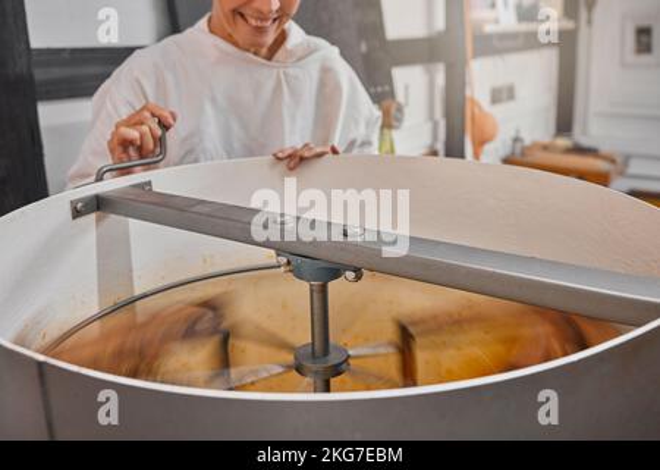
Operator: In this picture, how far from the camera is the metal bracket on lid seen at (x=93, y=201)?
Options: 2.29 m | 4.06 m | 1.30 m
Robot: 1.30 m
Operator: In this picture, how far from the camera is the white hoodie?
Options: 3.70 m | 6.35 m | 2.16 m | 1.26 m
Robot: 2.16 m
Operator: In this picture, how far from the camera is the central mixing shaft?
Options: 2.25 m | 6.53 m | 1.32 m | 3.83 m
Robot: 1.32 m
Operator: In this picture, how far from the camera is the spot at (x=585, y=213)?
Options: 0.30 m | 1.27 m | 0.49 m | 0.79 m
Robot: 1.27 m
